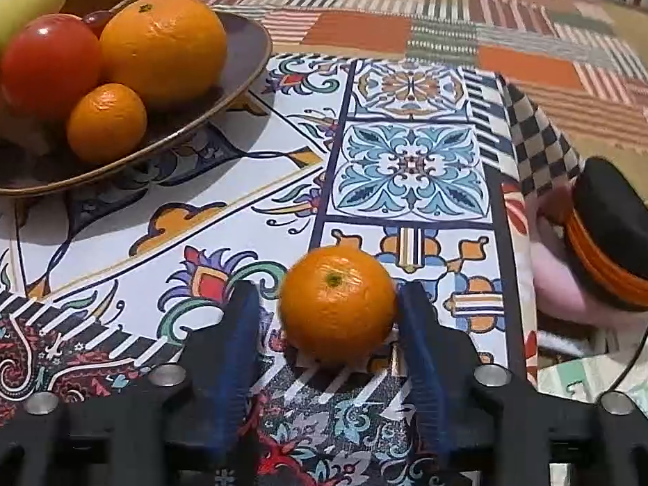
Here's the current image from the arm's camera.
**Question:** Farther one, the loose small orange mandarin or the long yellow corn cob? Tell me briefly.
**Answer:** The long yellow corn cob is the farther one.

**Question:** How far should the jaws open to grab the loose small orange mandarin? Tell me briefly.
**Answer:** Probably around 33 millimeters.

